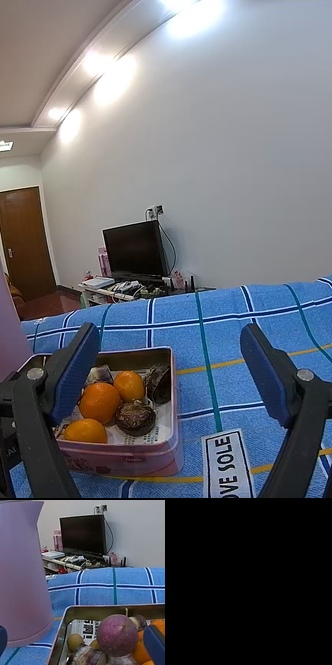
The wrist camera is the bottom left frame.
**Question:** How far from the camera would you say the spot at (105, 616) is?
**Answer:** I'd say 26.3 cm.

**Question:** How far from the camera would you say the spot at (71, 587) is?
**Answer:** I'd say 35.0 cm.

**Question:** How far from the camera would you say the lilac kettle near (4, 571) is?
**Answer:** I'd say 20.0 cm.

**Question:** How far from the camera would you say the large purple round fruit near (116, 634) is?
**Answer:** I'd say 17.0 cm.

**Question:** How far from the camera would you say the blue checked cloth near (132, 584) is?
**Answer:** I'd say 33.0 cm.

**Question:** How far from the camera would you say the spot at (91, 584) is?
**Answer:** I'd say 34.3 cm.

